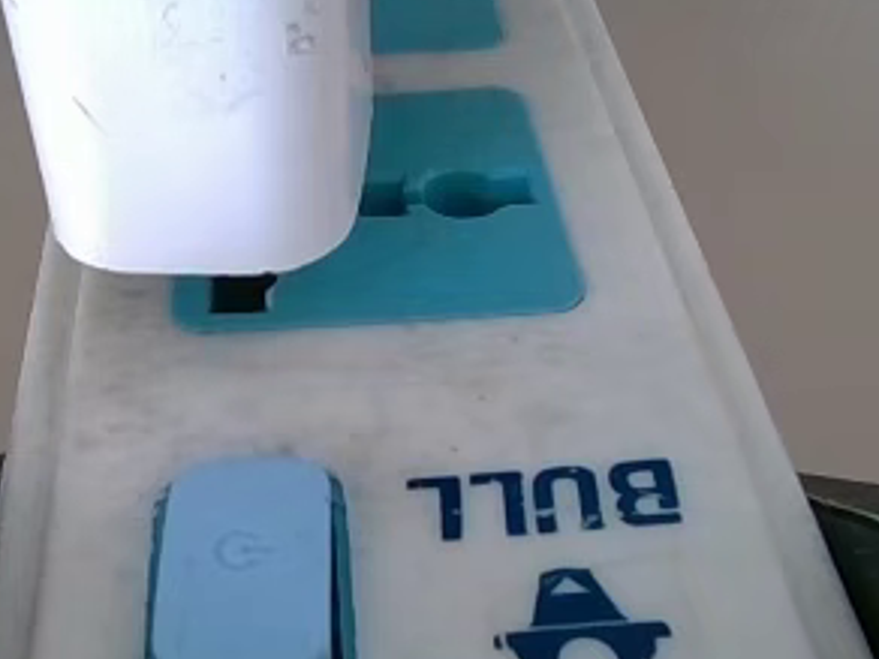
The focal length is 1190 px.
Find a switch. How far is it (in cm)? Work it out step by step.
Pixel: (245, 567)
Edges: (155, 589), (335, 589)
Apparent size = 335 - 155 = 180 px
Physical size ≈ 1.1 cm
Distance from the camera = focal length × physical size / apparent size = 1190 × 1.1 / 180 = 7.3 cm
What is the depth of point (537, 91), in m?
0.115
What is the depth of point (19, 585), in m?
0.078
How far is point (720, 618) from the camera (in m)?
0.073
